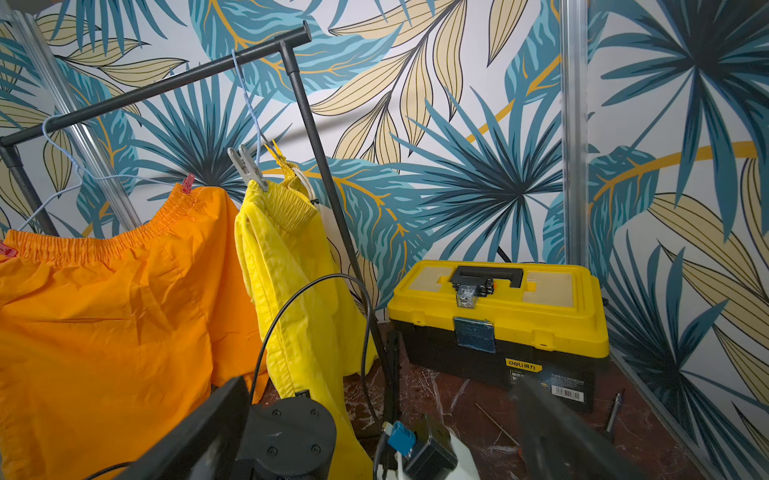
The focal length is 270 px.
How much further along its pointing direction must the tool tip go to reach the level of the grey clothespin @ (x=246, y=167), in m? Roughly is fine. 0.24
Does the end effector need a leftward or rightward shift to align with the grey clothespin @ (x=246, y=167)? left
